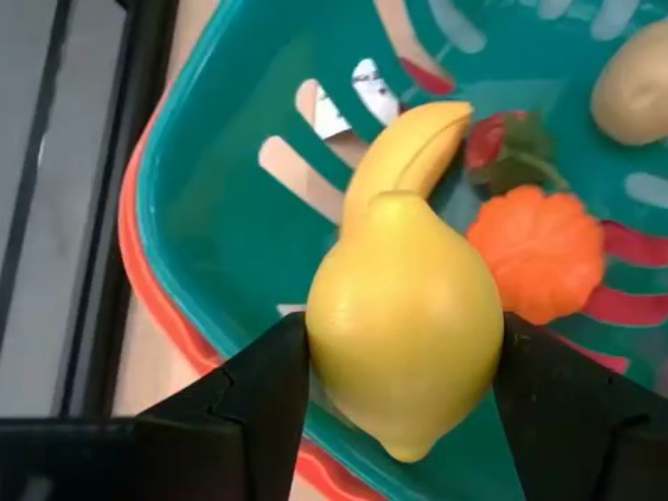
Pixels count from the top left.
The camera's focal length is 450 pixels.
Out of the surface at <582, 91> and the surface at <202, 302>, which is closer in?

the surface at <202, 302>

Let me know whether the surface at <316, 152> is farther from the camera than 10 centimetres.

yes

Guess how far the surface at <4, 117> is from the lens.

140.7 centimetres

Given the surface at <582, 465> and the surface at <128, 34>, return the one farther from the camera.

the surface at <128, 34>

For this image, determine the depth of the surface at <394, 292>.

8.2 centimetres

